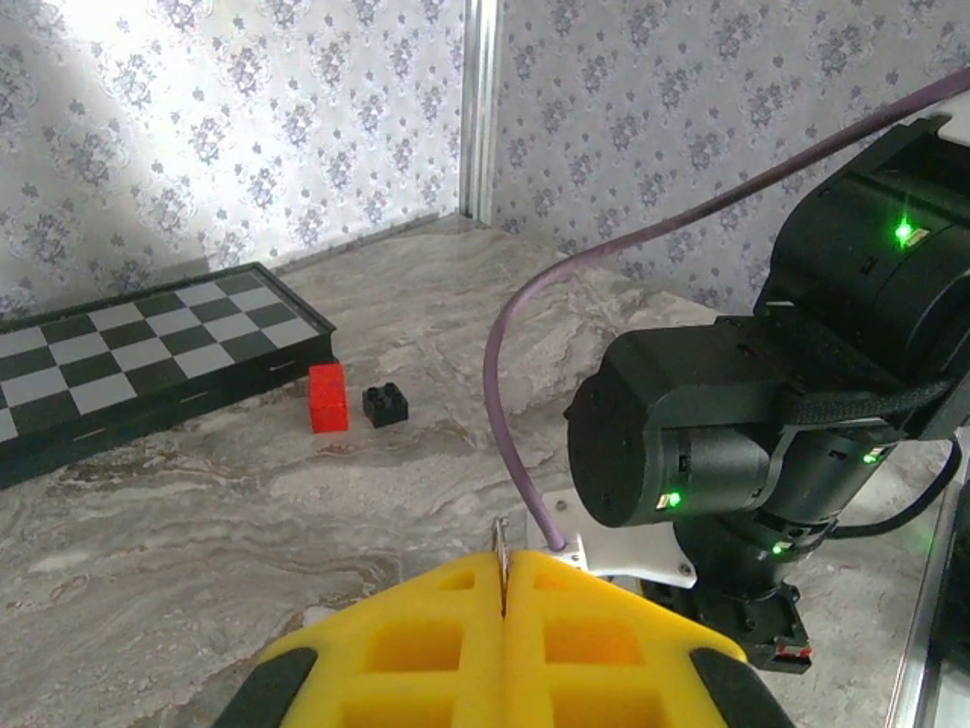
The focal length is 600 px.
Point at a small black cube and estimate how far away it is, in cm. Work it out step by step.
Location: (385, 405)
Edge pixels: (363, 410), (404, 399)
Span in pixels = sqrt((404 - 363)^2 + (410 - 399)^2) = 42 px
Actual span ≈ 3.7 cm
Distance = focal length * actual span / span in pixels = 600 * 3.7 / 42 = 52.9 cm
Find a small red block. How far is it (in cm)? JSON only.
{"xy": [328, 390], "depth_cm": 50.6}
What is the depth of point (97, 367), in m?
0.49
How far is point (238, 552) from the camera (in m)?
0.40
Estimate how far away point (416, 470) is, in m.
0.48
